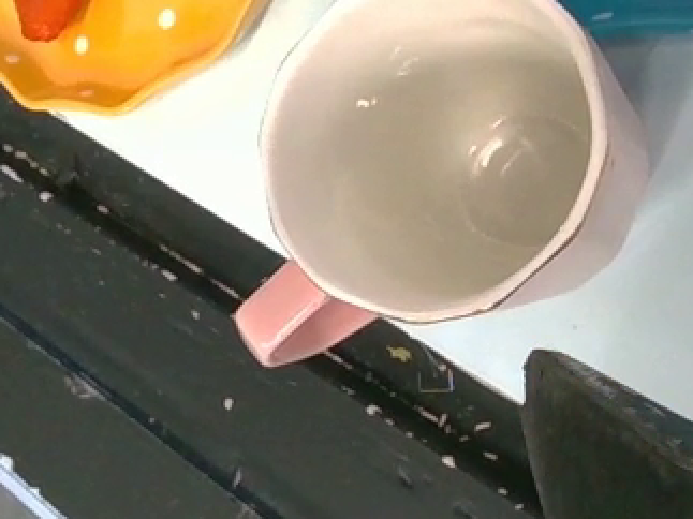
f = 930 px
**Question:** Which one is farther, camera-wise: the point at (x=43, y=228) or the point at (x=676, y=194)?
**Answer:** point at (x=43, y=228)

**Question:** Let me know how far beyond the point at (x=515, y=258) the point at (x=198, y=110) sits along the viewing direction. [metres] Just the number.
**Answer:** 0.077

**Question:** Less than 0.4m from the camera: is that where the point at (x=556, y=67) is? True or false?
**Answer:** True

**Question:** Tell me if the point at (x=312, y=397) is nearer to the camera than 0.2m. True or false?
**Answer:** False

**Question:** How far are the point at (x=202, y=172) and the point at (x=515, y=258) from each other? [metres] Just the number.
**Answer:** 0.141

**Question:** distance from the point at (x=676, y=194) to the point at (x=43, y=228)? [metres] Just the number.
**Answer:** 0.263

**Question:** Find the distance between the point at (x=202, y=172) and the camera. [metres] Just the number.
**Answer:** 0.376

